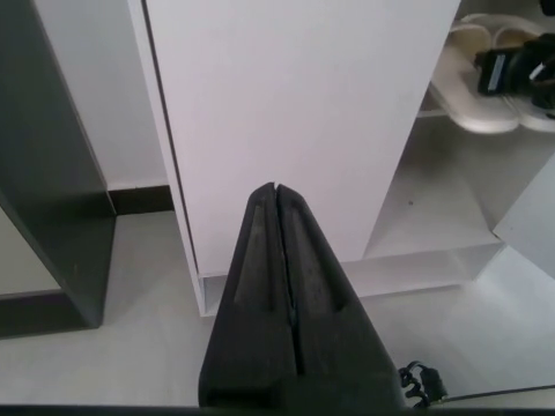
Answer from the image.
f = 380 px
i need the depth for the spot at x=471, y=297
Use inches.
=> I'd estimate 20.9 inches.
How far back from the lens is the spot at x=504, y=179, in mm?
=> Maybe 430 millimetres.
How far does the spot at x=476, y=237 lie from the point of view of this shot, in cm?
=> 45.5 centimetres, roughly.
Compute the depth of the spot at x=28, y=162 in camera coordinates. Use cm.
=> Roughly 33.1 centimetres from the viewpoint.
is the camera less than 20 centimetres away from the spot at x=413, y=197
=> no
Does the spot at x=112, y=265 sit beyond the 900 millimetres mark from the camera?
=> no
